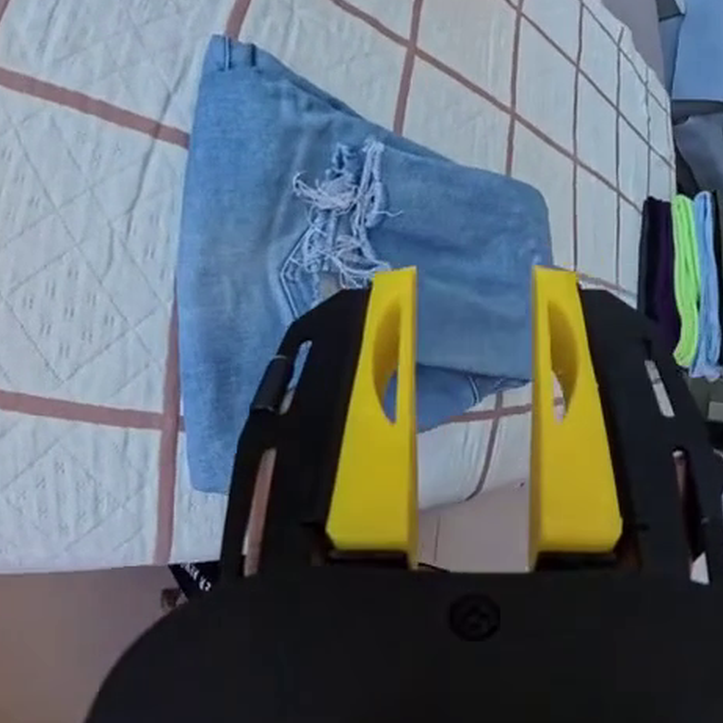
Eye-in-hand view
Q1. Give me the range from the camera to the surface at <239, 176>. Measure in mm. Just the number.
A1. 313

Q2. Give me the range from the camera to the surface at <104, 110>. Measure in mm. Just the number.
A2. 281

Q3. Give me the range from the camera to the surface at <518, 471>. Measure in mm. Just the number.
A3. 633

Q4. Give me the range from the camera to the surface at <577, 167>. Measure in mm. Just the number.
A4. 687

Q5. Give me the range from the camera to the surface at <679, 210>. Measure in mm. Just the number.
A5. 821

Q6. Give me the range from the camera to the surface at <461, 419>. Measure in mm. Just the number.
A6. 540

